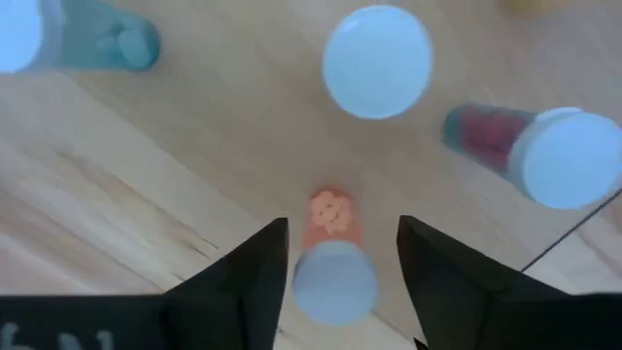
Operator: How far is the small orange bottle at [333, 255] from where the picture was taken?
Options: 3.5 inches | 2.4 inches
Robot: 3.5 inches
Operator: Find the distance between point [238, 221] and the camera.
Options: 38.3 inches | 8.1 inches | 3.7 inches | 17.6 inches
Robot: 8.1 inches
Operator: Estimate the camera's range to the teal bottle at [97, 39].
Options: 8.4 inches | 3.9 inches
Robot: 3.9 inches
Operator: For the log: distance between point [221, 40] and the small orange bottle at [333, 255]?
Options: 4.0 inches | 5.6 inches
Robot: 4.0 inches
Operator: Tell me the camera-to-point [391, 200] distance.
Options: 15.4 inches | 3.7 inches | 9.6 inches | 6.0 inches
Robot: 6.0 inches
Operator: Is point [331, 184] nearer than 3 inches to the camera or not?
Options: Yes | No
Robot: No
